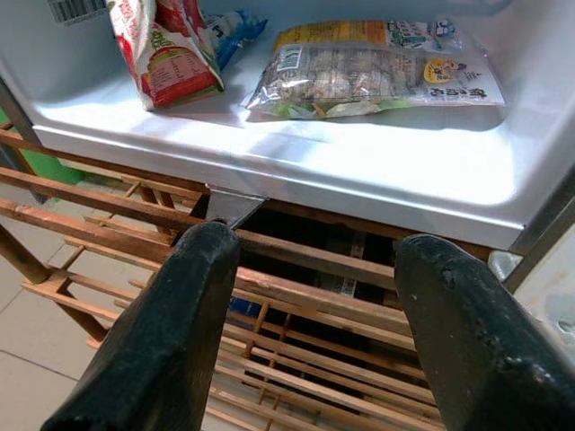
Locate a blue packet with one point. <235, 25>
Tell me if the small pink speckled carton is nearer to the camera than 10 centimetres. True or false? no small pink speckled carton in view
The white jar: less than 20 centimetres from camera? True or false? not in frame
i need the depth for the spot at <79, 190>
(Unit: centimetres) Roughly is fine. Spell it out. twenty-nine centimetres
